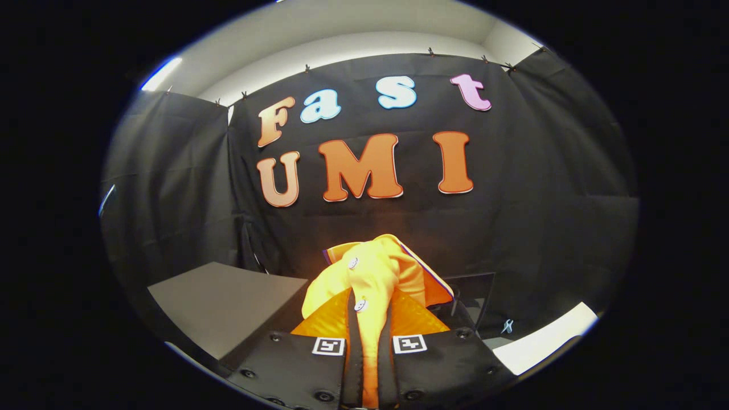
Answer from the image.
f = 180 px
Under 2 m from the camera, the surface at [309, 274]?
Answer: yes
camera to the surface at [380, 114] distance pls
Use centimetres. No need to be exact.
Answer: Maybe 79 cm.
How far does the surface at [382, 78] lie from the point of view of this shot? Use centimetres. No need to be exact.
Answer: The surface at [382, 78] sits about 76 cm away.
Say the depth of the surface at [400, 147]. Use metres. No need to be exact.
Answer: It's roughly 0.79 m from the lens.
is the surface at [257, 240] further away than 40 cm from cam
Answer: yes
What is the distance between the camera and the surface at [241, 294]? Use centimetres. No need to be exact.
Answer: It's roughly 28 cm from the lens.
